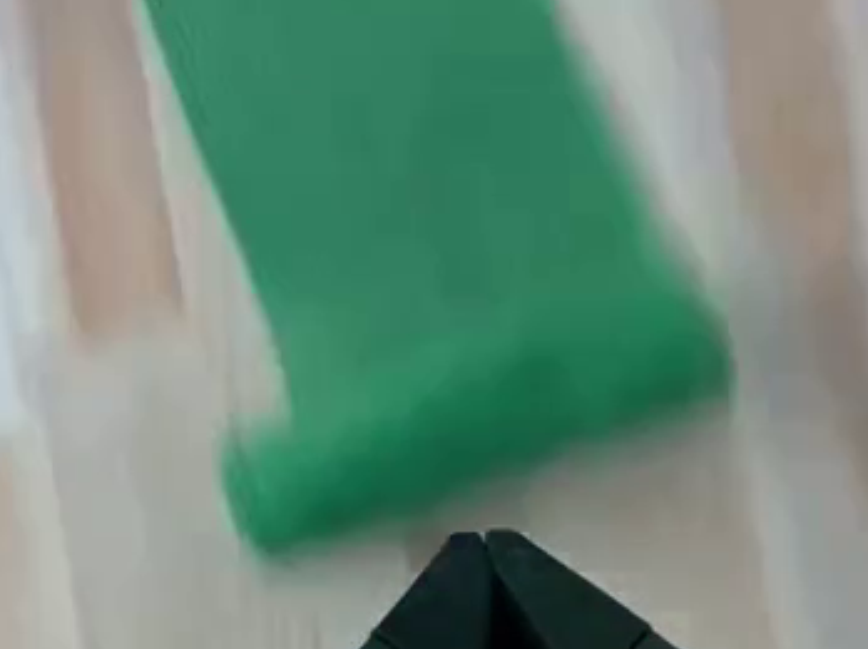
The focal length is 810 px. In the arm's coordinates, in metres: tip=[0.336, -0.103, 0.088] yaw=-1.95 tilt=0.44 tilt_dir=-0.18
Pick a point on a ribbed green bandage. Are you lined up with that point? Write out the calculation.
Ribbed green bandage: at (496, 324)
Where the gripper would land: (493, 538)
Offset right in the image ≈ 0.001 m
Offset up in the image ≈ 0.053 m
Image right, in the arm's axes = (cos(yaw), sin(yaw)) = (cos(-1.95), sin(-1.95)) = (-0.370, -0.929)
Image up, in the arm's axes = (-sin(yaw), cos(yaw)) = (0.929, -0.370)
Move = offset right · image right + offset up · image up = 0.001 · (-0.370, -0.929) + 0.053 · (0.929, -0.370) = (0.049, -0.021) m
Target = tip + move = (0.336, -0.103) + (0.049, -0.021) = (0.385, -0.124) m
Length of the move = √(0.049² + (-0.021)²) = 0.053 m
Lined up (within 0.02 m)? 0.053 ≥ 0.02, so no
